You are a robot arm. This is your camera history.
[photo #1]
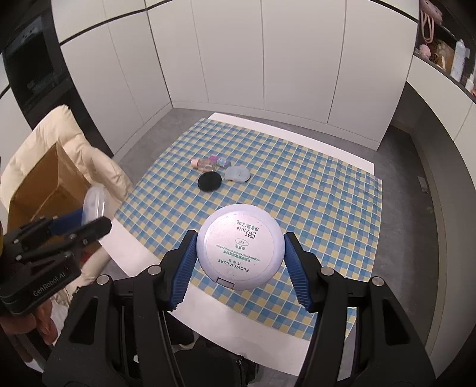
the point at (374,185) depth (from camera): 0.403 metres.
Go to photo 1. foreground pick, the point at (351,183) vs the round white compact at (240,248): The round white compact at (240,248).
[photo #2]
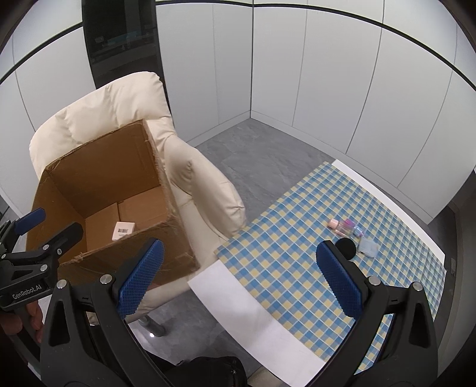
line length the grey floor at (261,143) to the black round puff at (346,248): 1.157 metres.
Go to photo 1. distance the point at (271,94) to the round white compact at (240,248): 1.307 metres.
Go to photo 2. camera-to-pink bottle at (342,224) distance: 0.375 metres.
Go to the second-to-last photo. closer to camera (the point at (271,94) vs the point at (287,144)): The point at (287,144).
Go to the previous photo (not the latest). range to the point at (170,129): 1.425 metres.
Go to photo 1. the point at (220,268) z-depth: 0.104 metres.
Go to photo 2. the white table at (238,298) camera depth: 0.292 metres.
